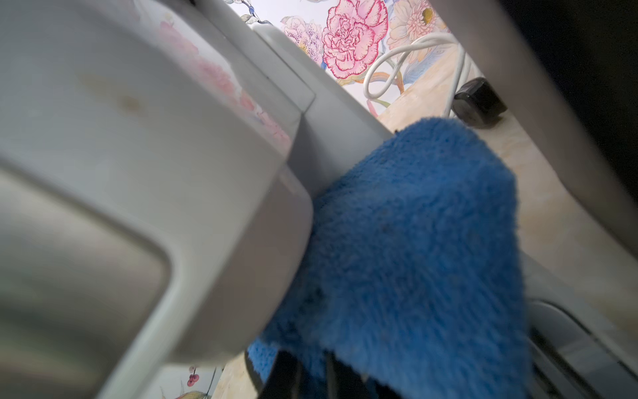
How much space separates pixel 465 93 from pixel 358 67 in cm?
33.8

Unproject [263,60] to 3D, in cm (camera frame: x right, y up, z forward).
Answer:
(-2.0, 5.1, 9.4)

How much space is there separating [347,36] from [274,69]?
45.8cm

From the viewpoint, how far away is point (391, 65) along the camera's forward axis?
1.564ft

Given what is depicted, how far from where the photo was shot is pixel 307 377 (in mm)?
62

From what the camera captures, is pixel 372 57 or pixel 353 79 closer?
pixel 372 57

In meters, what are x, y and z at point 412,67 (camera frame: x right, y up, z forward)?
(0.213, 0.243, 0.468)

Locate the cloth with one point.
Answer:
[414, 242]

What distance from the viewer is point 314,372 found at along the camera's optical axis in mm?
63

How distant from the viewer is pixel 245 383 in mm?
329

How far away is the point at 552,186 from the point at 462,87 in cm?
11.9

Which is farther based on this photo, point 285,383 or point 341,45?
point 341,45

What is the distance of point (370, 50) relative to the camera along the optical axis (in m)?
0.470

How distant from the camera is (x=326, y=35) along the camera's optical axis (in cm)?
47.8

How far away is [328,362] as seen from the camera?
0.063 metres

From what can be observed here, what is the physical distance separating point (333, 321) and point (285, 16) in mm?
568

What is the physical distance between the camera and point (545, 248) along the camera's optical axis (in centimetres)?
12.9

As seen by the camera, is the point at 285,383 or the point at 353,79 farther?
the point at 353,79
